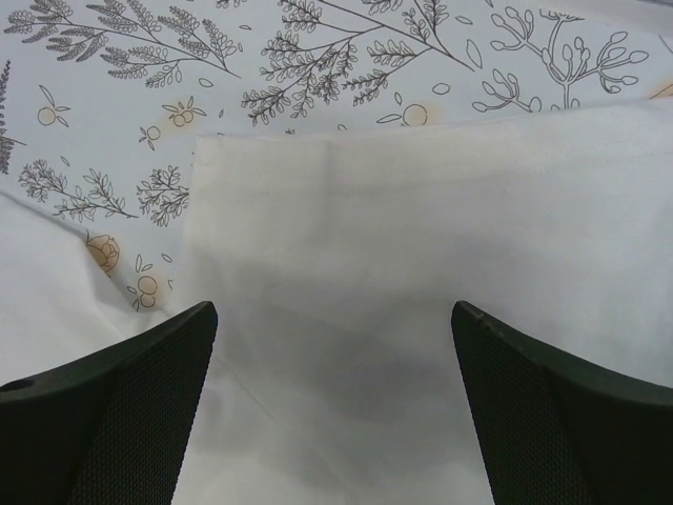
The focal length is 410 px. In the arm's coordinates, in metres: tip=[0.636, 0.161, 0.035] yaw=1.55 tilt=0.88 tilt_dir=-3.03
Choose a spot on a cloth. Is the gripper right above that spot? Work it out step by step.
Cloth: pixel (334, 247)
Where the gripper would land: (339, 305)
Offset right in the picture ≈ -0.001 m
Offset up in the picture ≈ 0.023 m
Picture right, in the arm's axes = (cos(yaw), sin(yaw)) = (cos(1.55), sin(1.55)) = (0.021, 1.000)
Picture up, in the arm's axes = (-sin(yaw), cos(yaw)) = (-1.000, 0.021)
Move = offset right × picture right + offset up × picture up = -0.001 × (0.021, 1.000) + 0.023 × (-1.000, 0.021) = (-0.023, -0.001) m
Goal = tip + move = (0.636, 0.161) + (-0.023, -0.001) = (0.613, 0.160) m
Distance to move = √((-0.023)² + (-0.001)²) = 0.023 m
Lined up (within 0.02 m)? 0.023 ≥ 0.02, so no
